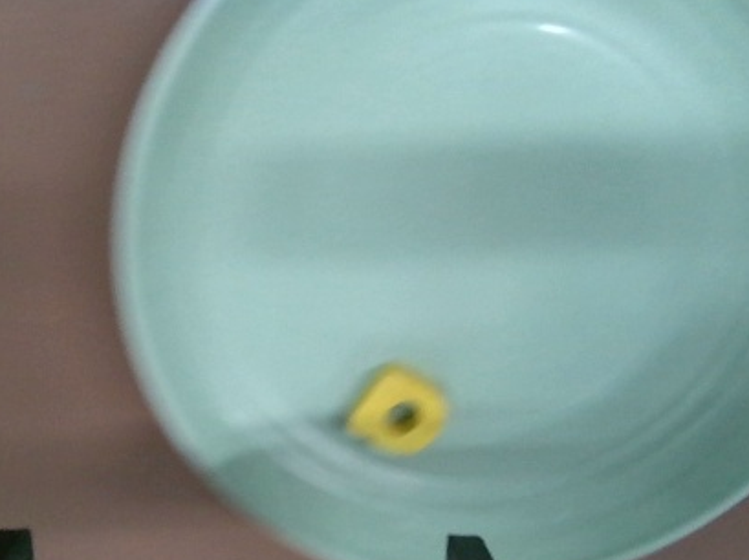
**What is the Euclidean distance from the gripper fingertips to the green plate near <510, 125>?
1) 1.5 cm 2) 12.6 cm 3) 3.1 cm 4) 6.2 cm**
2

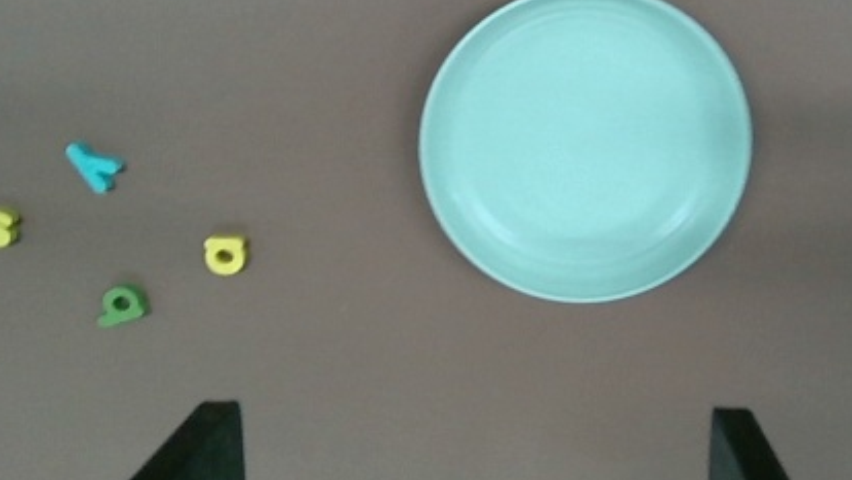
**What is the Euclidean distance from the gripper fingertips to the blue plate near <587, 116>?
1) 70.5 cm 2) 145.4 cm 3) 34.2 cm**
3

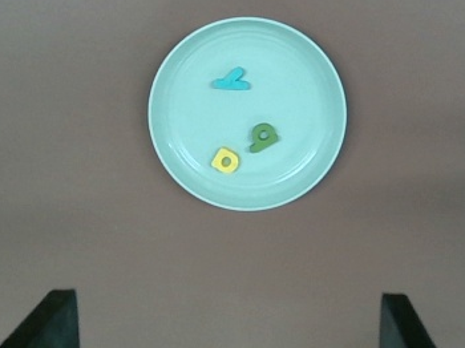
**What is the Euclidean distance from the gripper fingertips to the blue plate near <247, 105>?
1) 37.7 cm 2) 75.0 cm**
1

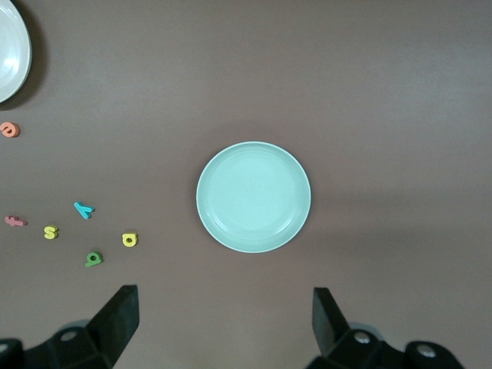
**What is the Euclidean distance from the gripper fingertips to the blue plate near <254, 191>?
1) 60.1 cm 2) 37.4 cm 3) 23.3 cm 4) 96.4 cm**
2

